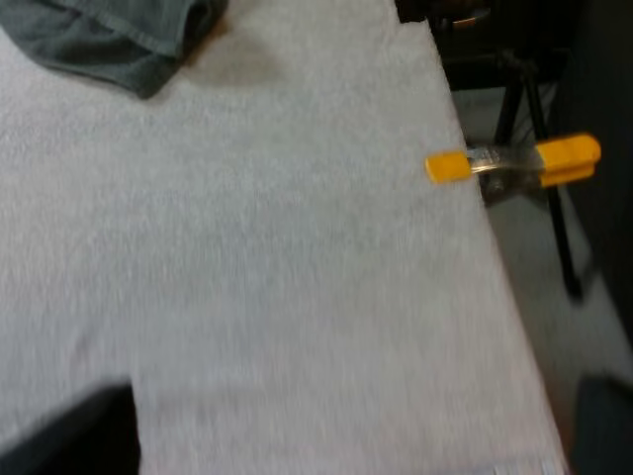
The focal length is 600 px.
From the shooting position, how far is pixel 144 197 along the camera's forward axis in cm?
48.3

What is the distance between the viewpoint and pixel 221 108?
526mm

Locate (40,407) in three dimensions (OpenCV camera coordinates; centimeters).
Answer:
(-18.8, 10.7, 40.2)

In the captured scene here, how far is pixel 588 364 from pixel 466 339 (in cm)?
70.0

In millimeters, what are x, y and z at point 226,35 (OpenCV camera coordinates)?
(-92, -199, 573)

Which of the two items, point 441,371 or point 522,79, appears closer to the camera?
point 441,371

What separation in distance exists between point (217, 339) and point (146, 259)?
8.8cm

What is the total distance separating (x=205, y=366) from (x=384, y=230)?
0.165 metres

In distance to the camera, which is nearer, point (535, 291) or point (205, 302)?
point (205, 302)

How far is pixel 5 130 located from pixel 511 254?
870mm

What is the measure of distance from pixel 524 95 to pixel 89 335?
0.889 m

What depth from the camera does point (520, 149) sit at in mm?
507

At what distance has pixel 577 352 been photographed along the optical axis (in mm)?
1019

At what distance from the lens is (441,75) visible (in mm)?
541

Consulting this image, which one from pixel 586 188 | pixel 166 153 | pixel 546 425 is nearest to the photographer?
pixel 546 425

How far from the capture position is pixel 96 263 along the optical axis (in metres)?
0.455

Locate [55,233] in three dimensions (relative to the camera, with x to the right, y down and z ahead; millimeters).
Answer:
(-209, -10, 473)

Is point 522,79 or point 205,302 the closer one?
point 205,302

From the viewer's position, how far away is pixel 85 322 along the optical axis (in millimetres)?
431

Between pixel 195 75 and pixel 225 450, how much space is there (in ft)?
1.092

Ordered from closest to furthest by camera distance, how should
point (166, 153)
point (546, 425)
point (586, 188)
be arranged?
point (546, 425)
point (166, 153)
point (586, 188)

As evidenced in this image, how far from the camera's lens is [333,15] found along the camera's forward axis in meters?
0.586

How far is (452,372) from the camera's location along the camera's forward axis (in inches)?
15.72
